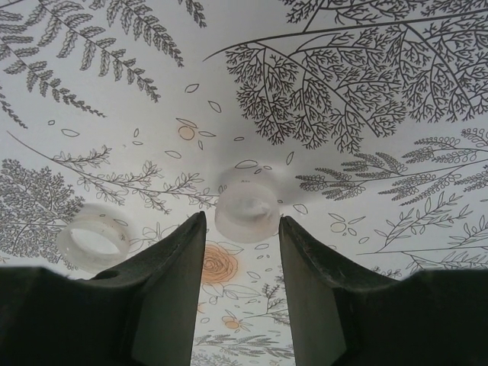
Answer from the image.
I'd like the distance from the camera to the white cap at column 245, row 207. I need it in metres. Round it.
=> Close to 0.16 metres.
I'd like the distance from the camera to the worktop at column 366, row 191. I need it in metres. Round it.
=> Close to 0.15 metres.
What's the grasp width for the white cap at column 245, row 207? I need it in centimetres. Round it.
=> About 3 centimetres.
